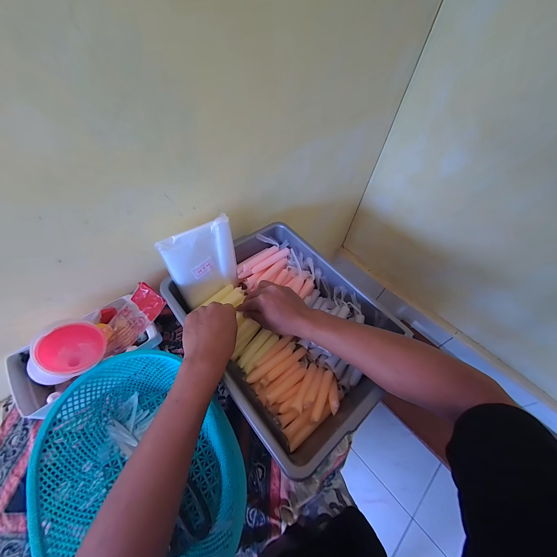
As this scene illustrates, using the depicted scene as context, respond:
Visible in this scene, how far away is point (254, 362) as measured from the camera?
0.46m

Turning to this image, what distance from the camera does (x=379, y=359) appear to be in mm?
343

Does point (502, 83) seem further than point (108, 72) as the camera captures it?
Yes

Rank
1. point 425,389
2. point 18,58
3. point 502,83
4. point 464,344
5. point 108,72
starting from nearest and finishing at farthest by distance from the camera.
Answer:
point 18,58, point 108,72, point 425,389, point 502,83, point 464,344

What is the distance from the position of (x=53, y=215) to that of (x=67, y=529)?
38.9 cm

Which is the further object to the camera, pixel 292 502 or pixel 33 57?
pixel 292 502

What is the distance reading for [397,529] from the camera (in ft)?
2.74

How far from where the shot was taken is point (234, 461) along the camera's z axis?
1.092ft

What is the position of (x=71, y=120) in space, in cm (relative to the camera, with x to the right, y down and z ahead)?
(-22.8, -17.4, 26.4)

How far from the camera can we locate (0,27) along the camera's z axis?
20.1cm

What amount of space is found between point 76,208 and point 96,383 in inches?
10.25

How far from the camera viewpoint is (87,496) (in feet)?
1.08

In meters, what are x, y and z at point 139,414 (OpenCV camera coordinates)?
(-0.237, 0.231, 0.407)

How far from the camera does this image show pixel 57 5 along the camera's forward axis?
8.30 inches

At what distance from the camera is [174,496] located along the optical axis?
261 millimetres

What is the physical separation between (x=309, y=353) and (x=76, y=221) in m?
0.43

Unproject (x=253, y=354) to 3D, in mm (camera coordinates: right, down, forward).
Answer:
(-49, 150, 472)

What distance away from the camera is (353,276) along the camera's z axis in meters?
1.08

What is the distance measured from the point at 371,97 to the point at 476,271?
1.924ft

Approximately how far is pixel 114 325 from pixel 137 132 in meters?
0.32

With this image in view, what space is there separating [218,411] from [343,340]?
0.22m

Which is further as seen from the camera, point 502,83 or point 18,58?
point 502,83

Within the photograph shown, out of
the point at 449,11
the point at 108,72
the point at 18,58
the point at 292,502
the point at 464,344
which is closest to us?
the point at 18,58
